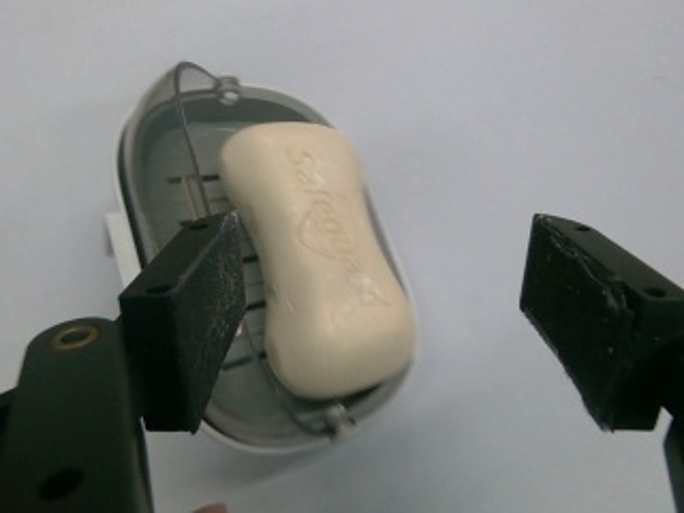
For my depth test, please say which of pixel x=231, y=182 and pixel x=30, y=52 is the farther object.
=> Pixel x=30, y=52
Camera distance of pixel x=576, y=447?
=> 0.190 m
I want to know how far pixel x=588, y=161 is from the camera.
=> 0.230 m
Who is nearer to the camera, pixel x=172, y=449 or pixel x=561, y=142?
=> Pixel x=172, y=449
